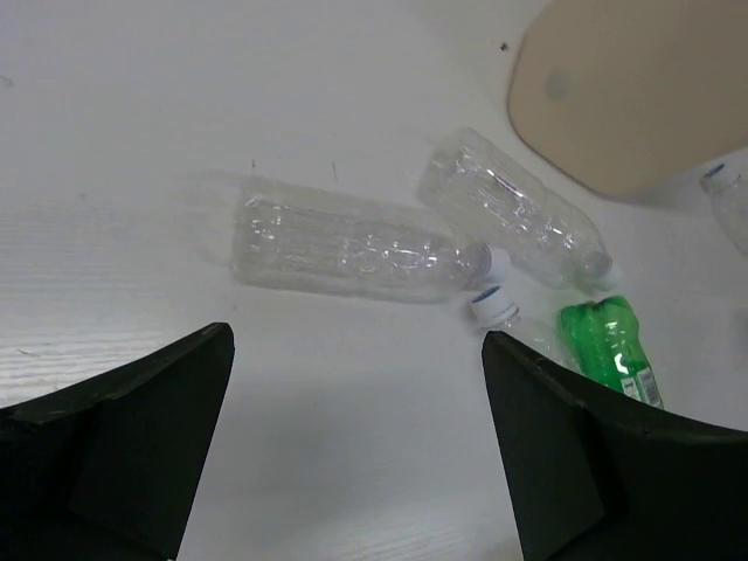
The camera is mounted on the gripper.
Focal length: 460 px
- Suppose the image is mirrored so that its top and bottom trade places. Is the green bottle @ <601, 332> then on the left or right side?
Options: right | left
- right
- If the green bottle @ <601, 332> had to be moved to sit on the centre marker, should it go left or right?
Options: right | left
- left
